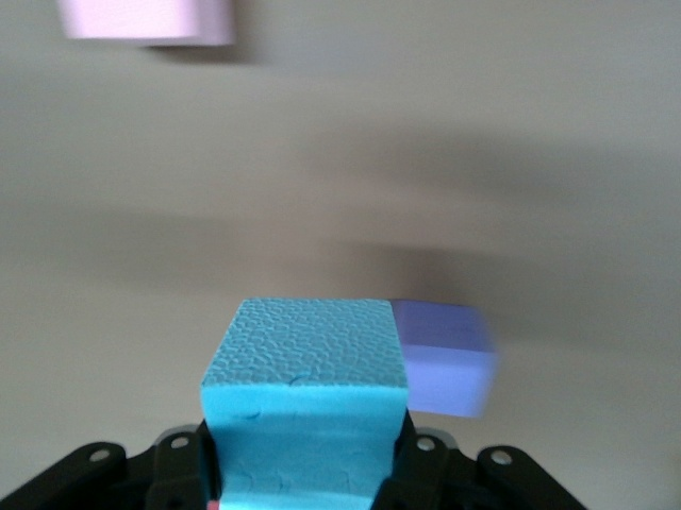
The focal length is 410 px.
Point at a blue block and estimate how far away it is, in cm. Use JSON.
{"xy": [303, 387], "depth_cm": 11.4}
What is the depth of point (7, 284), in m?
0.351
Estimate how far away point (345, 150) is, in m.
0.282
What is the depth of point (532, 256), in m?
0.306
